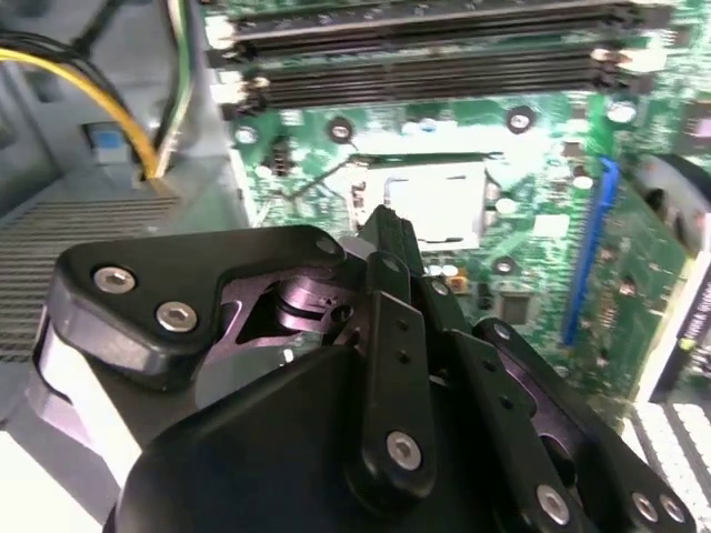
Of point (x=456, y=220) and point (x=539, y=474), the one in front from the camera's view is point (x=539, y=474).
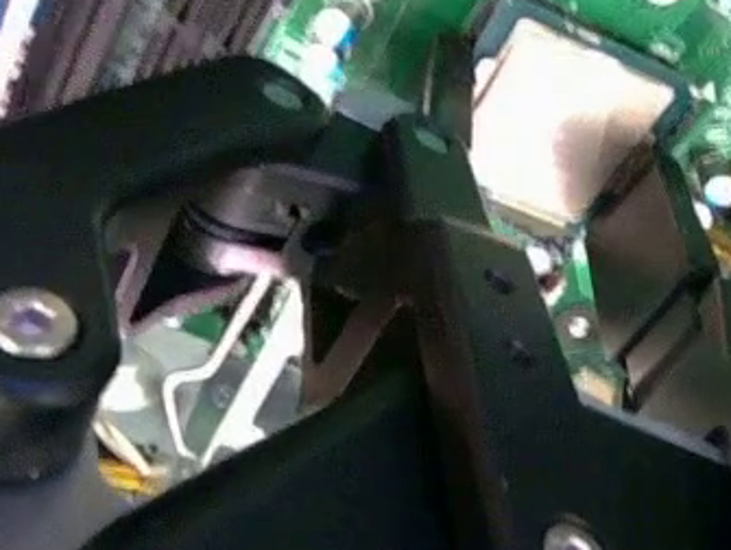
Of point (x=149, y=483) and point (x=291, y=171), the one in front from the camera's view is point (x=291, y=171).
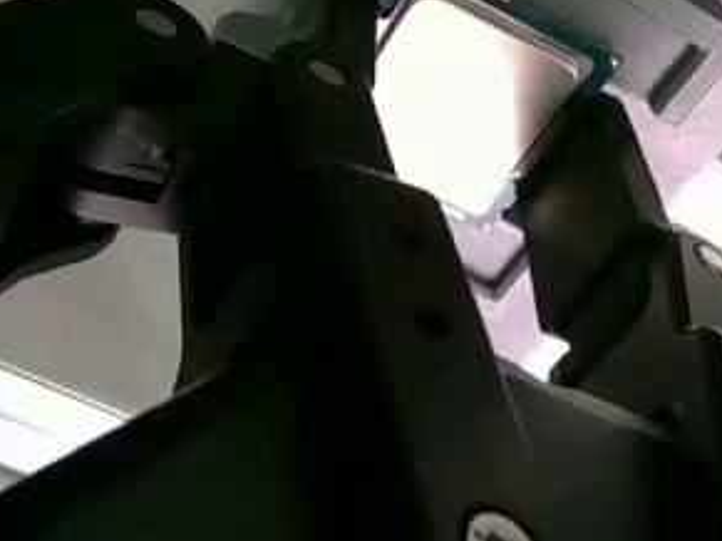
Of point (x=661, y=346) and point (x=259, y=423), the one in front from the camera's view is point (x=259, y=423).
